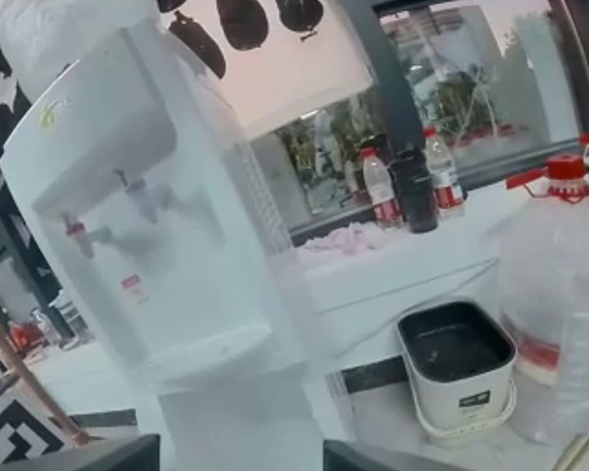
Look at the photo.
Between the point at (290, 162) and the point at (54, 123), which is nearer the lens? point at (54, 123)
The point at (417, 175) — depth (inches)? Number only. 25.7
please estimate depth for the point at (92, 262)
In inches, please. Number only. 13.1
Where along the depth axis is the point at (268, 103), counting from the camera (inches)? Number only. 35.7
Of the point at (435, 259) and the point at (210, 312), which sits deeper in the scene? point at (435, 259)
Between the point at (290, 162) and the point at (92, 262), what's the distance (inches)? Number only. 29.9
